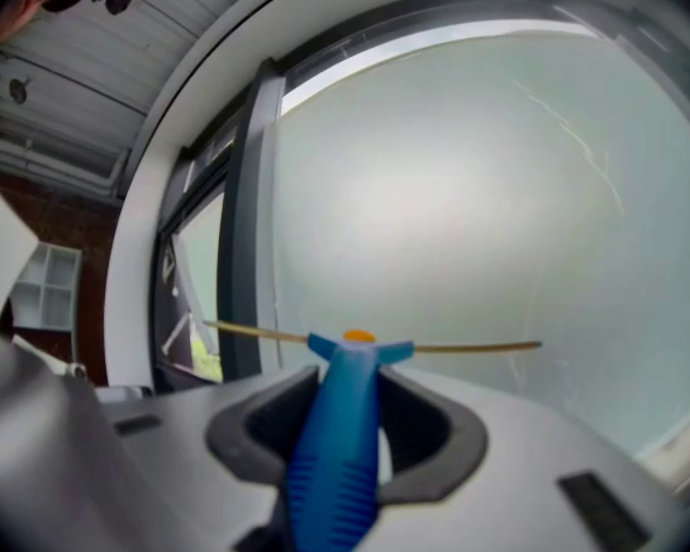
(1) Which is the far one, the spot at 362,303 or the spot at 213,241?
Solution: spot at 213,241
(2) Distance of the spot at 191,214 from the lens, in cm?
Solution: 76.2
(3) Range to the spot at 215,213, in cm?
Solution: 77.8
